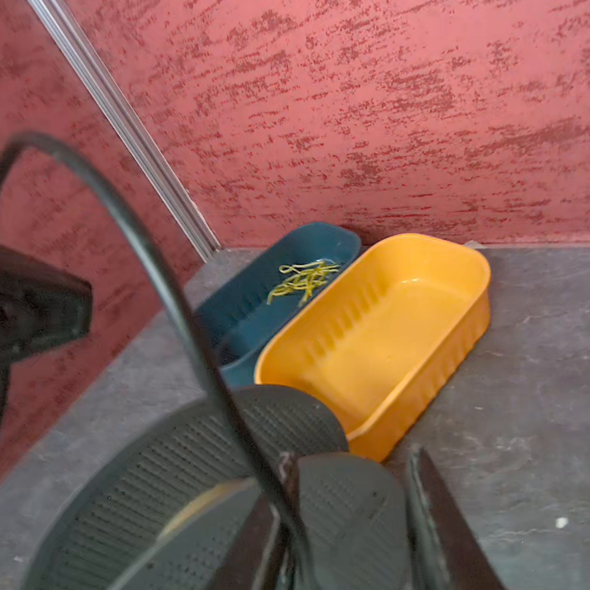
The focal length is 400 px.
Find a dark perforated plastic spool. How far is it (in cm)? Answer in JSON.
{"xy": [185, 454], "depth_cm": 21.7}
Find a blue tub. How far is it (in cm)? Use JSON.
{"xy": [237, 318], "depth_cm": 58.2}
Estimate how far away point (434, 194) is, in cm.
53.6
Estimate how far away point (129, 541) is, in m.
0.208
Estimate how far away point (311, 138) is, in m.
0.570
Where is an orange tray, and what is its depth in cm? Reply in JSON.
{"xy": [375, 345], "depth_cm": 45.9}
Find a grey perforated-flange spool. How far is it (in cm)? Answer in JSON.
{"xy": [351, 498], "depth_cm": 20.7}
